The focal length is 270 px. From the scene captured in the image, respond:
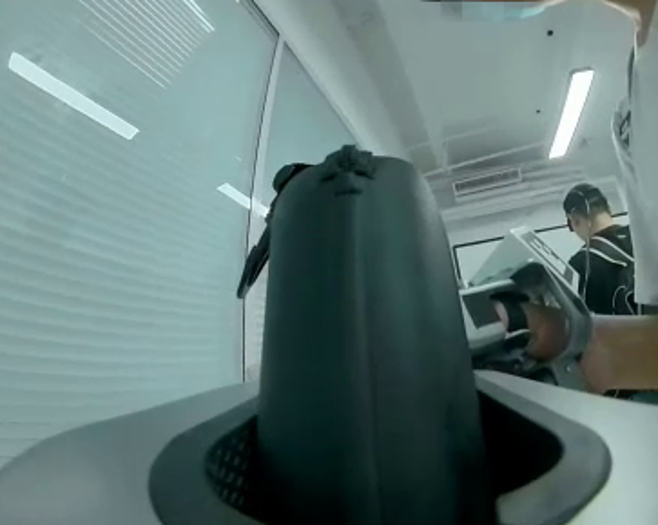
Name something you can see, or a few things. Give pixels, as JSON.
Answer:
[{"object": "case", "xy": [359, 330]}]

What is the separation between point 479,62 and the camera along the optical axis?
6.540ft

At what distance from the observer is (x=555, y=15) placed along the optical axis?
1268mm

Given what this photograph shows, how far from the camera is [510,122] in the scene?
104.04 inches

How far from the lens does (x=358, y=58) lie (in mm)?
2010

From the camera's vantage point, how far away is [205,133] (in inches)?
25.13

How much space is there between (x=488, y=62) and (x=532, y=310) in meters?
3.02

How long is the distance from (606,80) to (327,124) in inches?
121.38

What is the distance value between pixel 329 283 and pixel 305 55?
57.86 inches

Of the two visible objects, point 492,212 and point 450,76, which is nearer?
point 450,76

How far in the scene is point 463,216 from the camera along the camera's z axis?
3.64 meters

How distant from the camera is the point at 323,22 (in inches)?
54.23

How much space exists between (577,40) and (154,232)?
330.2cm

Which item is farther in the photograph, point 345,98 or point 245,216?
point 345,98

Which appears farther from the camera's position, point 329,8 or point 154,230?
point 329,8

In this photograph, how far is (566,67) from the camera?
1.69m

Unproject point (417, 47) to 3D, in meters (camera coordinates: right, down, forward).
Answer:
(0.728, -1.956, 1.976)

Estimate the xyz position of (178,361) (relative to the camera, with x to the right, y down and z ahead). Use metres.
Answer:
(-0.306, 0.198, 0.526)
